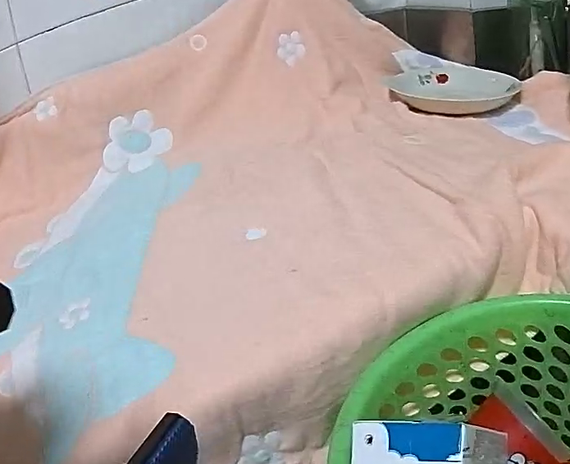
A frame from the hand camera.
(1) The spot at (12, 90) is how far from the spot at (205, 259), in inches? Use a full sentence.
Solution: Measured in 3D, the distance from the spot at (205, 259) to the spot at (12, 90) is 17.7 in.
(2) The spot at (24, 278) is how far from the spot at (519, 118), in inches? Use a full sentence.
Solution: Measured in 3D, the distance from the spot at (519, 118) to the spot at (24, 278) is 23.6 in.
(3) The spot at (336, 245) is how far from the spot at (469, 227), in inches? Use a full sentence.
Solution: Measured in 3D, the distance from the spot at (469, 227) to the spot at (336, 245) is 4.1 in.
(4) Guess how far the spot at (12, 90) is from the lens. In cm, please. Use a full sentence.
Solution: In camera coordinates, the spot at (12, 90) has a depth of 62.9 cm.
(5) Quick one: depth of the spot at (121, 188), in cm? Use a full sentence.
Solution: In camera coordinates, the spot at (121, 188) has a depth of 62.2 cm.
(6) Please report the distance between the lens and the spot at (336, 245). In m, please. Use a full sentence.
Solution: From where the picture was taken, the spot at (336, 245) is about 0.394 m away.
